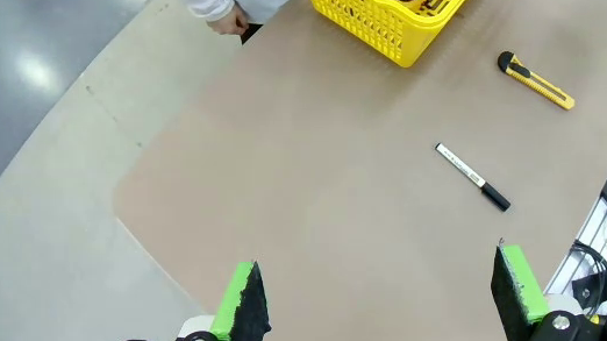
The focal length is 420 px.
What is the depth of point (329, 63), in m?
0.644
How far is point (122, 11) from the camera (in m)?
1.733
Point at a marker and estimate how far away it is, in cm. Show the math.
Pixel: (462, 167)
Edges: (439, 145), (507, 208)
Apparent size = √((507 − 439)² + (208 − 145)²) = 93 px
Real size ≈ 13.5 cm
Distance = focal length × real size ÷ apparent size = 420 × 13.5 ÷ 93 = 61.0 cm
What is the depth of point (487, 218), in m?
0.570
